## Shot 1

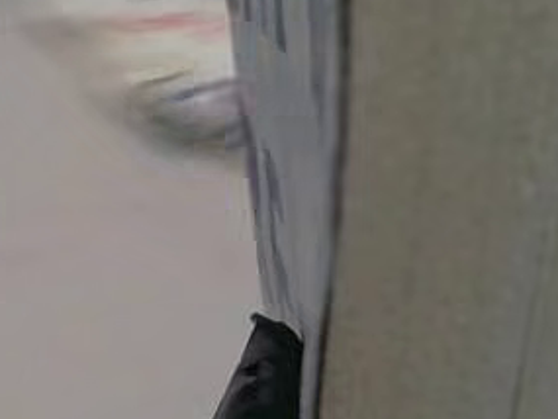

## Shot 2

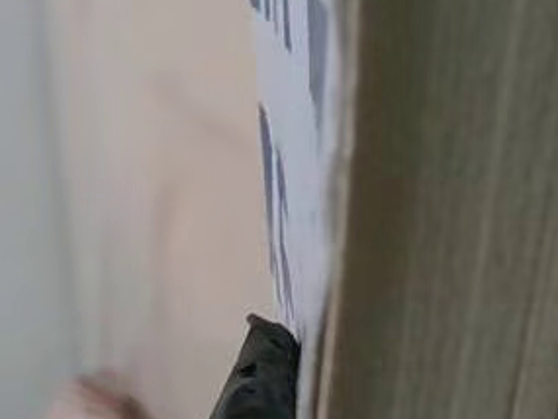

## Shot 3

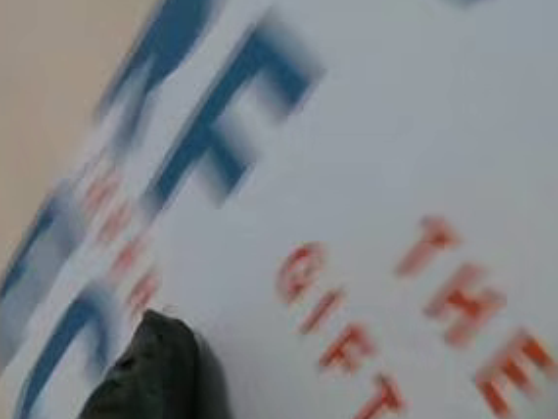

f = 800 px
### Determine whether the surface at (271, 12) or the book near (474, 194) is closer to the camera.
The book near (474, 194) is nearer.

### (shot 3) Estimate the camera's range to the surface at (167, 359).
Approximately 3.5 in.

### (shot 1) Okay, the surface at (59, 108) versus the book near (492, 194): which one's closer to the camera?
The book near (492, 194), it seems.

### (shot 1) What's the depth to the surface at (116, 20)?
The camera is 33.2 in from the surface at (116, 20).

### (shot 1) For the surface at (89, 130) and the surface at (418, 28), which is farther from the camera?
The surface at (89, 130) is deeper.

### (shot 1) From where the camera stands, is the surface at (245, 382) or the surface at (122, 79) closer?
Pretty sure it's the surface at (245, 382).

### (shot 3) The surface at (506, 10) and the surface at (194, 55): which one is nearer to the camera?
The closer one is the surface at (506, 10).

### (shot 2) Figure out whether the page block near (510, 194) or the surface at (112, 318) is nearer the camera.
The page block near (510, 194) is nearer the lens.

